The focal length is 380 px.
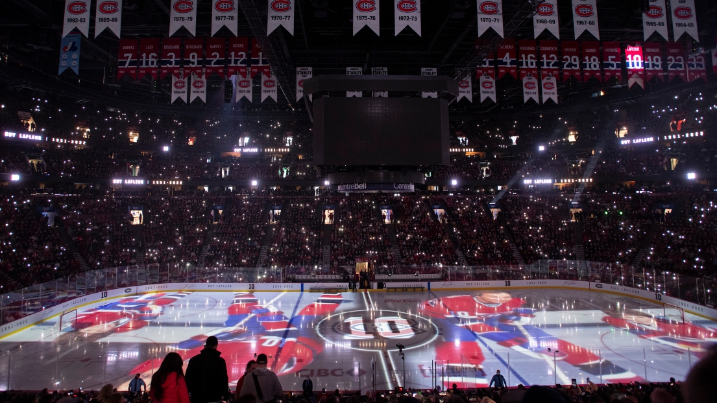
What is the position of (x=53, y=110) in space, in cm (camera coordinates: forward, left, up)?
(3500, 2782, 832)

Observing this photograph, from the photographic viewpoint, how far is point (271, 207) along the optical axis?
40938 mm

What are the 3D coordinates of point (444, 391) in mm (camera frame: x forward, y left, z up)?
(10609, -2368, -5248)

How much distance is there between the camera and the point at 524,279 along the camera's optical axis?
96.3 feet

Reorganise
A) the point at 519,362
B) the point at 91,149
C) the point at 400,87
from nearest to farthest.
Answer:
the point at 519,362
the point at 400,87
the point at 91,149

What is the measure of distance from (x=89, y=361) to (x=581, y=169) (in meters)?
44.5

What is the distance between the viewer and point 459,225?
37.4 meters

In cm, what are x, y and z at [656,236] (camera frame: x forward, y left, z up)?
(3050, -2367, -281)

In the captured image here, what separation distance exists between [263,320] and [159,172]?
93.1ft

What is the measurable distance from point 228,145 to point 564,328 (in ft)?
123

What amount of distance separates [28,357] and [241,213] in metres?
24.0

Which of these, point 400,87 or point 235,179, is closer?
point 400,87

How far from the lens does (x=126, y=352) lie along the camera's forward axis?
610 inches

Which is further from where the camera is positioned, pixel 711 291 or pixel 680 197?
pixel 680 197

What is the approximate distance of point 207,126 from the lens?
45594 mm

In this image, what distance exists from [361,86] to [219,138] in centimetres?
3257

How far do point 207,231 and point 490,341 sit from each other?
29242mm

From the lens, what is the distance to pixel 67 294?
22.8 meters

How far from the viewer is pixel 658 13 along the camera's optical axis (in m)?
14.7

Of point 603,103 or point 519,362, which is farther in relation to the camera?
point 603,103

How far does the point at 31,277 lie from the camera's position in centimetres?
2436

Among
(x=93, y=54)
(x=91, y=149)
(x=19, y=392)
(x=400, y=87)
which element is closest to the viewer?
(x=19, y=392)

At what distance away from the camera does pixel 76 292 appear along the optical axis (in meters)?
23.6
